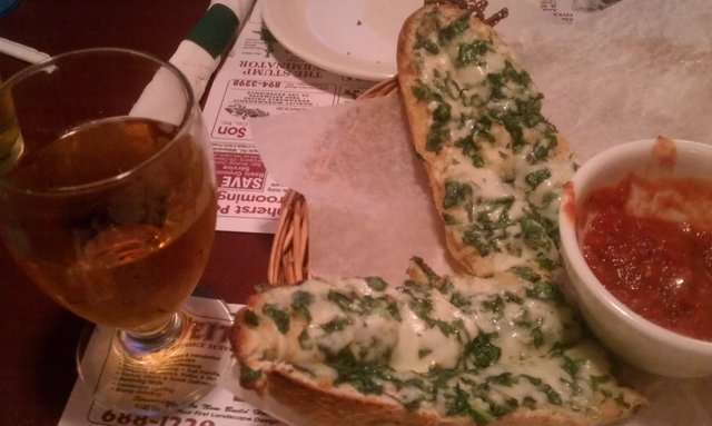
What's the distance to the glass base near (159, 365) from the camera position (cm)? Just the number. 52.7
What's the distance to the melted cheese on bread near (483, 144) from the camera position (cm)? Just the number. 54.1
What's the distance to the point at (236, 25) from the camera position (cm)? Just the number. 68.1
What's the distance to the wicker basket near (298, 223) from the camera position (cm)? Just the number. 53.8
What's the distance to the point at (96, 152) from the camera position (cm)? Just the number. 48.3
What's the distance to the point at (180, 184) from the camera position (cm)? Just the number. 46.4
